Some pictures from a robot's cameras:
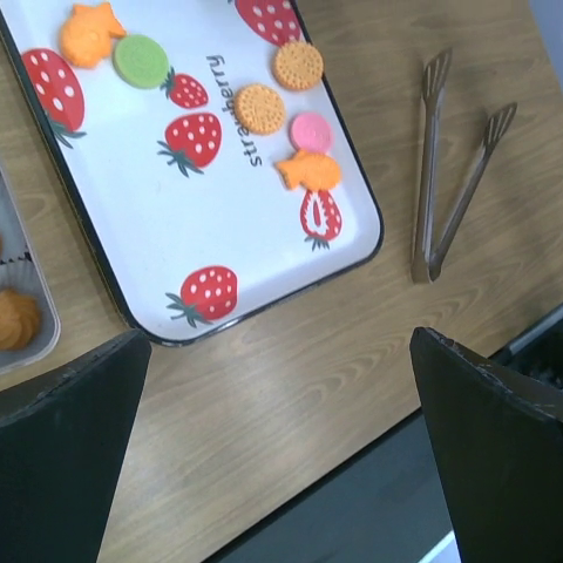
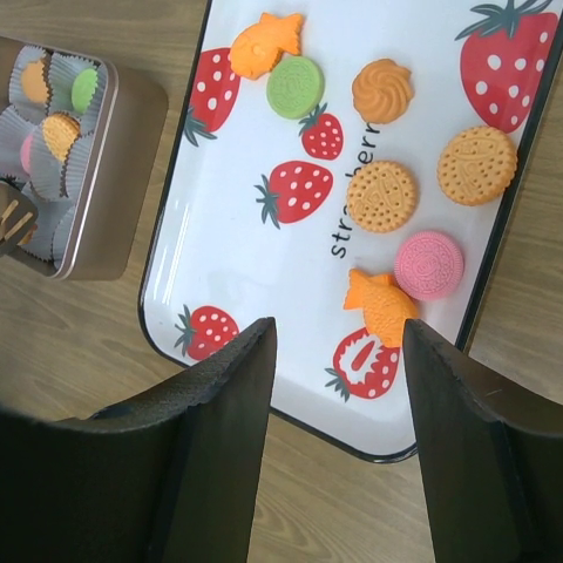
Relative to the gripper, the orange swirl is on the right.
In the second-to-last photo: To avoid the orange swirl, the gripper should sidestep right.
